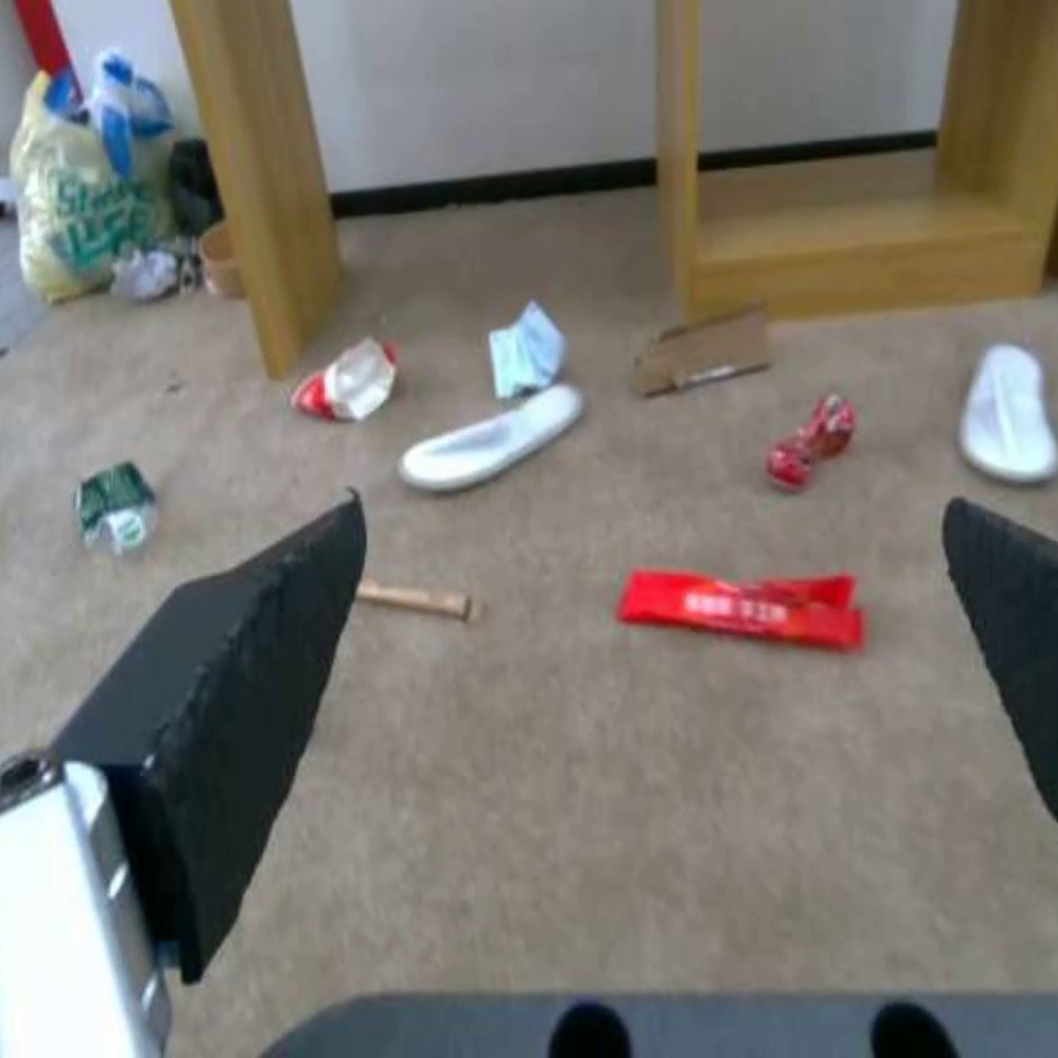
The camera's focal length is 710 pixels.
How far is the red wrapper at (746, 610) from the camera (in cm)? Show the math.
Physical size ≈ 23.1 cm
Edges: (621, 606), (861, 614)
Size in the image = sqrt((861 - 621)^2 + (614 - 606)^2) = 240 px
Depth = focal length * physical size / size in the image = 710 * 23.1 / 240 = 68.3 cm
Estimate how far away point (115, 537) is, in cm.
83.4
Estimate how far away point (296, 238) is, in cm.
122.0
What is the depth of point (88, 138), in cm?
138.1
